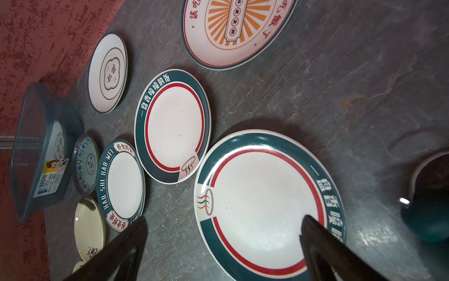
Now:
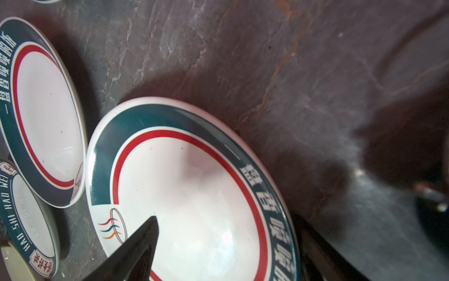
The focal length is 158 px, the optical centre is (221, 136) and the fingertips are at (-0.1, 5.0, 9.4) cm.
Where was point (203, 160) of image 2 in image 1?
[289, 171]
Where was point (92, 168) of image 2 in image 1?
[205, 161]
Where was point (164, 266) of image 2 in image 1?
[235, 234]
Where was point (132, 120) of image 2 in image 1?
[246, 139]
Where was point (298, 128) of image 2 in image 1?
[343, 165]
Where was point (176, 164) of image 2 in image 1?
[268, 170]
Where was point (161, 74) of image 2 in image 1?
[264, 118]
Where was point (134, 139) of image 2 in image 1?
[243, 150]
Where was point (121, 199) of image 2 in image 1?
[216, 184]
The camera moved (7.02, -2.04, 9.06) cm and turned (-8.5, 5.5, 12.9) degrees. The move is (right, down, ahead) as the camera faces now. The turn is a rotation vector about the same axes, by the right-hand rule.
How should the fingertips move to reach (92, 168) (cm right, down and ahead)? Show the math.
Same point in image 1: (205, 161)
Lens distortion: small
Without the rotation = (205, 161) rotated by (8.5, -5.5, -12.9) degrees = (193, 142)
Shift in x = 193 - 92 = 101 px
Pixels from centre = 193 - 221 = -28 px
Depth = (focal length * move right - pixels from centre * move ahead) / shift = (158 * 7.02 - (-28) * 9.06) / 101 = (1109.16 - (-253.68)) / 101 = 1362.84 / 101 = 13.5 cm
Right of the camera ≈ -11.1 cm
Down from the camera ≈ 2.5 cm
From the fingertips = (right, down, depth) - fingertips = (-11.1, 2.5, 13.5) - (-0.1, 5.0, 9.4) = (-11.0, -2.5, 4.1) cm
Between the fingers? no
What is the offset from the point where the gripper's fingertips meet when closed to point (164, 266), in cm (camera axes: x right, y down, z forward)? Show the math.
Same point in image 1: (235, 234)
Lens distortion: small
Without the rotation = (235, 234) rotated by (8.5, -5.5, -12.9) degrees = (237, 200)
Shift in x = 237 - 164 = 73 px
Pixels from centre = 237 - 221 = 16 px
Depth = (focal length * move right - pixels from centre * move ahead) / shift = (158 * 7.02 - 16 * 9.06) / 73 = (1109.16 - 144.96) / 73 = 964.2 / 73 = 13.2 cm
Right of the camera ≈ -4.8 cm
Down from the camera ≈ 10.2 cm
From the fingertips = (right, down, depth) - fingertips = (-4.8, 10.2, 13.2) - (-0.1, 5.0, 9.4) = (-4.7, 5.2, 3.8) cm
Between the fingers? no
